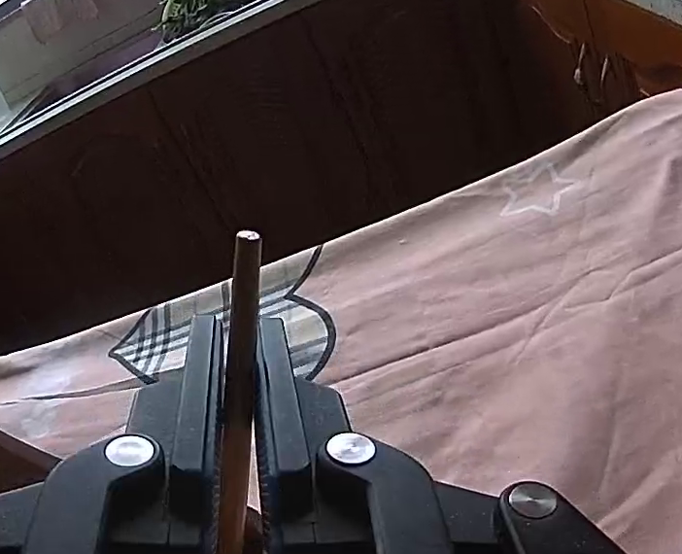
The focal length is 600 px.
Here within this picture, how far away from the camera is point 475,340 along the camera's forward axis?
33.7 centimetres

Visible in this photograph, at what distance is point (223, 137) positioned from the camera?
1208mm

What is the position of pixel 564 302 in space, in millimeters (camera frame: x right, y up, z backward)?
(129, -18, -328)

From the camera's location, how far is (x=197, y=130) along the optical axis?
1.194 metres

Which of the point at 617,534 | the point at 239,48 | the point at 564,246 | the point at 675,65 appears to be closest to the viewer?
the point at 617,534

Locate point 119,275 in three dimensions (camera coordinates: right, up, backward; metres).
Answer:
(-0.533, -0.005, -1.389)

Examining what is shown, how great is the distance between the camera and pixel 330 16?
3.526 ft

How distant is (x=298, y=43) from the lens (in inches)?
43.41

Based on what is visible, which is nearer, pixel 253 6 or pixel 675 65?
pixel 675 65

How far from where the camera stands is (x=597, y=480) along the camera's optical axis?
243mm

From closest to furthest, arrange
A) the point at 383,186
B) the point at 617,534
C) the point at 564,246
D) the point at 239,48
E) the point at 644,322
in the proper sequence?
the point at 617,534, the point at 644,322, the point at 564,246, the point at 239,48, the point at 383,186

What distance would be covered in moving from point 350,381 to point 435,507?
11.09 inches

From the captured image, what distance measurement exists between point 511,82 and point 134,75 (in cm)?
77.4

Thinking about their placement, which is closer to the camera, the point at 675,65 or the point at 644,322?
the point at 644,322

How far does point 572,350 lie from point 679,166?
161 mm

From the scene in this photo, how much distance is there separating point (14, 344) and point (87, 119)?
732mm

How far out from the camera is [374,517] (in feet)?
0.228

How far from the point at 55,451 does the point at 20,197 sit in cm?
105.0

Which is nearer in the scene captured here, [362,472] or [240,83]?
[362,472]

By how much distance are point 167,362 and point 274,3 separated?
33.80 inches

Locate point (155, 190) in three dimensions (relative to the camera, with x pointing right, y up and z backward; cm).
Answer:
(-40.6, 18.8, -126.5)

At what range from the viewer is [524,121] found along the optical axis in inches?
46.19

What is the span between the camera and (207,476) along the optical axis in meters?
0.076
